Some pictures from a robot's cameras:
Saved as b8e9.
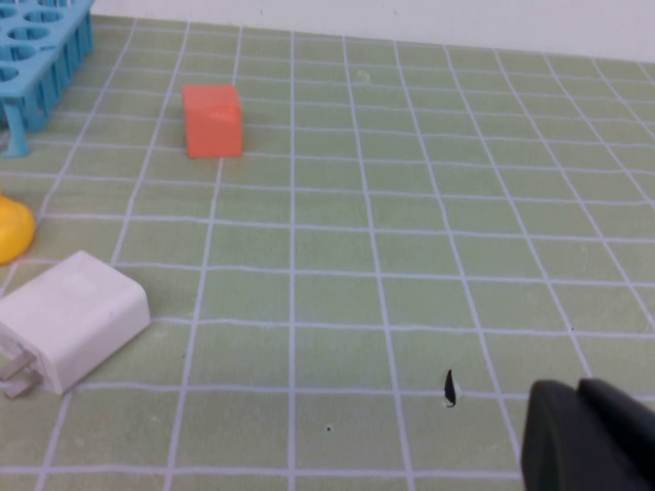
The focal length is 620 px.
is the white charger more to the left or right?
left

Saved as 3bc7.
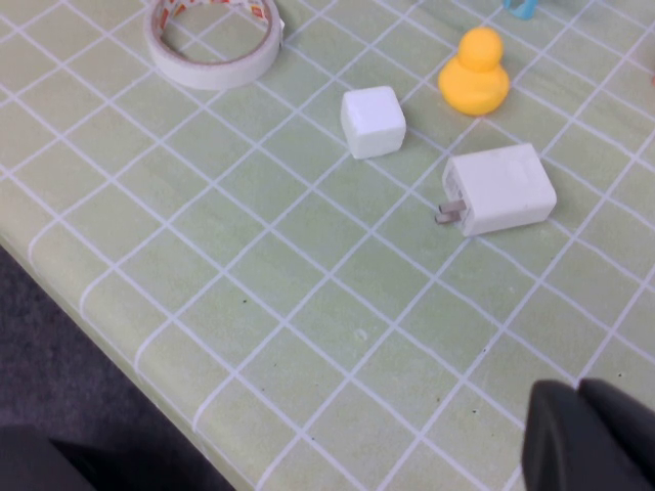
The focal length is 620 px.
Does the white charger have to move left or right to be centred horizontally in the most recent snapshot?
left

